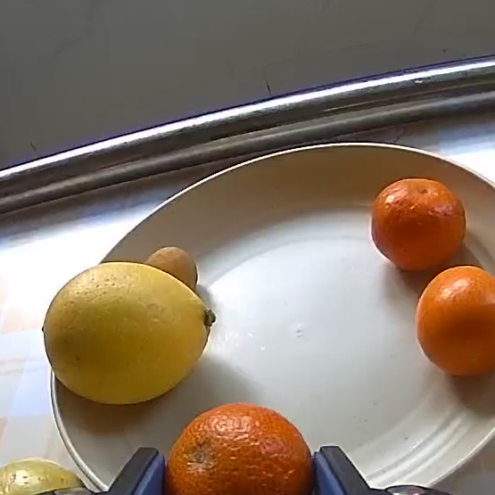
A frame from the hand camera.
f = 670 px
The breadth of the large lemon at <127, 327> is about 56 millimeters.
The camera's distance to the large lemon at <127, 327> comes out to 232 millimeters.
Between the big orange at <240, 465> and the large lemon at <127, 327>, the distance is 115 millimeters.
